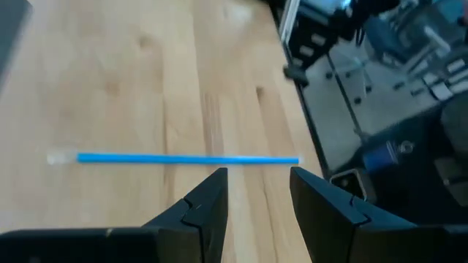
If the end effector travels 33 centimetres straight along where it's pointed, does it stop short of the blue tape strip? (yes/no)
No.

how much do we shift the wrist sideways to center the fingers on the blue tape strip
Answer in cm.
left 6.3

